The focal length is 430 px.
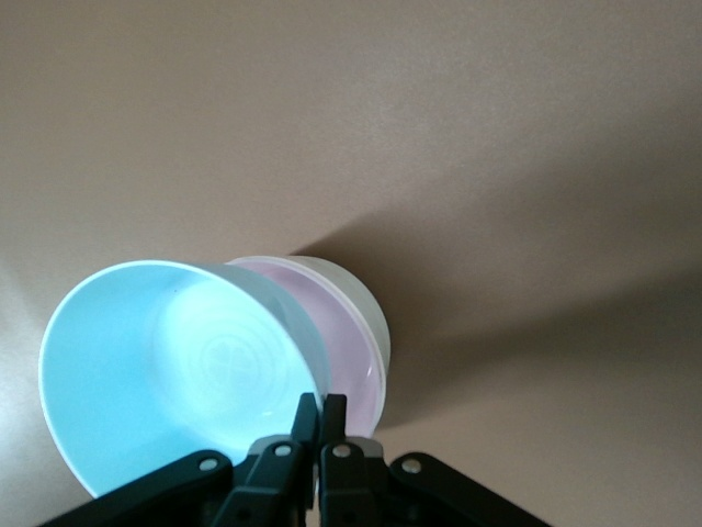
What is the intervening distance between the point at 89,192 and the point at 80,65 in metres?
0.086

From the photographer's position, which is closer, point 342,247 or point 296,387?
point 296,387

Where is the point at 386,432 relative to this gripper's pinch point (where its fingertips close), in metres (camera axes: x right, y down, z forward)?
(0.031, 0.044, 0.100)

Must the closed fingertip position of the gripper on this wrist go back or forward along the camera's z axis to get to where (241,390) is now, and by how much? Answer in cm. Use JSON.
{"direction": "forward", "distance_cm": 2.4}

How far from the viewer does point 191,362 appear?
18.6 cm

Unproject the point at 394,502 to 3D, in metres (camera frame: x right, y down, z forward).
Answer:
(0.010, 0.060, 0.107)

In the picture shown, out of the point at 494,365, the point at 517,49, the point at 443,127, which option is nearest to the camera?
the point at 517,49

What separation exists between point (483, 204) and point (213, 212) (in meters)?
0.166

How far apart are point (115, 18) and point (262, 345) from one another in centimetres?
23.3

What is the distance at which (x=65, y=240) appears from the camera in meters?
0.335

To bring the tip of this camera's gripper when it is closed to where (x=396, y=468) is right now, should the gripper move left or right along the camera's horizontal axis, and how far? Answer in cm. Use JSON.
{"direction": "right", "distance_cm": 2.2}

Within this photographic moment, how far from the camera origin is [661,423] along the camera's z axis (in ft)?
0.658

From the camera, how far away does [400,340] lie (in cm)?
24.4

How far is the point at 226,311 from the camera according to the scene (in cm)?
17.9

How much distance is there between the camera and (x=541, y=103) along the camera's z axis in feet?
0.614

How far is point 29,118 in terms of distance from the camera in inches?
12.43

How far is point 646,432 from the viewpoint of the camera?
8.04 inches

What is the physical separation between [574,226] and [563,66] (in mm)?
70

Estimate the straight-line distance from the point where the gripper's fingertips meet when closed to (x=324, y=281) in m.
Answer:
0.069

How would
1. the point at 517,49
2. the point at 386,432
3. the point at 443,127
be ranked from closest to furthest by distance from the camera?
the point at 517,49 < the point at 443,127 < the point at 386,432

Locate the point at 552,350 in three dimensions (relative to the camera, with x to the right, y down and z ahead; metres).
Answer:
(0.100, 0.043, 0.212)

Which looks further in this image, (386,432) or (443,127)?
(386,432)

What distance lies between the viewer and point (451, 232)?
217 mm

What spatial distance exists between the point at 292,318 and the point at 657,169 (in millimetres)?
163

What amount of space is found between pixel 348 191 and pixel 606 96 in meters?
0.127

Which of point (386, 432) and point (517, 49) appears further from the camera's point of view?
point (386, 432)

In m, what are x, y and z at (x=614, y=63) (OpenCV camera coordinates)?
(0.108, -0.083, 0.173)
